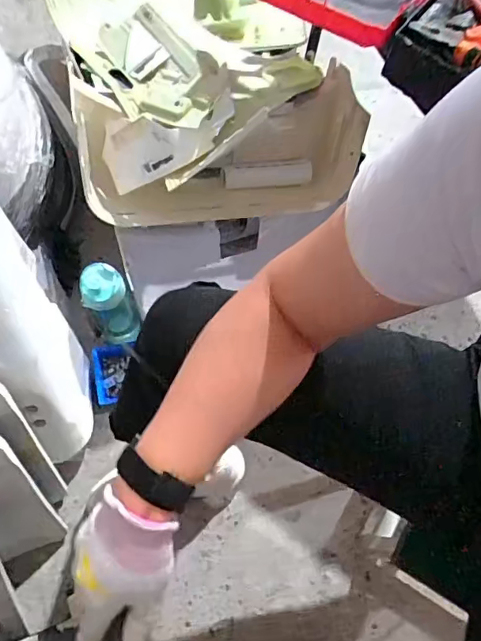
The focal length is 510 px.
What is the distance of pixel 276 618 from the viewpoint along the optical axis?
0.853 meters

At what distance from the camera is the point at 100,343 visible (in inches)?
38.60

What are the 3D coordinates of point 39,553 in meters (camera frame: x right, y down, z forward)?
(-0.343, 0.397, 0.864)

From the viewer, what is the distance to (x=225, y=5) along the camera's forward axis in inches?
45.07

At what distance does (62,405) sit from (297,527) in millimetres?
465

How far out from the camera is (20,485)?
731 mm

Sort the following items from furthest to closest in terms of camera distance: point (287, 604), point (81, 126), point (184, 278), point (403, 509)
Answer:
point (184, 278) → point (287, 604) → point (81, 126) → point (403, 509)

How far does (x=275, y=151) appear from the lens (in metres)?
0.924

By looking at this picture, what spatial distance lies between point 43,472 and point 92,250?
0.438 metres

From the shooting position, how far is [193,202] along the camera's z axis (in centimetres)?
86.1

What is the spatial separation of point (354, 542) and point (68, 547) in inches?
19.92

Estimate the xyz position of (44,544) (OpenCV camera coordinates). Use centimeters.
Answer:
(-33.6, 38.4, 86.8)

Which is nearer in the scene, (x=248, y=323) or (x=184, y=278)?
(x=248, y=323)

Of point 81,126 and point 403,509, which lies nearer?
point 403,509

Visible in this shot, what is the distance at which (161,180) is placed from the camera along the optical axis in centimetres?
81.5

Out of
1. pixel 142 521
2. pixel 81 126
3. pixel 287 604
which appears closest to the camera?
pixel 142 521

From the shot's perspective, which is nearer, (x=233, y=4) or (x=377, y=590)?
(x=377, y=590)

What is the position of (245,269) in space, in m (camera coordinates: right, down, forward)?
(0.011, -0.108, 1.067)

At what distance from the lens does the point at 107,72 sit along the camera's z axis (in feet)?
2.830

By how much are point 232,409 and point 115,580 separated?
156 millimetres

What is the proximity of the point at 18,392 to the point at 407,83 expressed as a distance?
0.687 m

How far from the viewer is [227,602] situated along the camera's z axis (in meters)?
0.858

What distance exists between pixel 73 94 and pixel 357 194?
66.2 centimetres
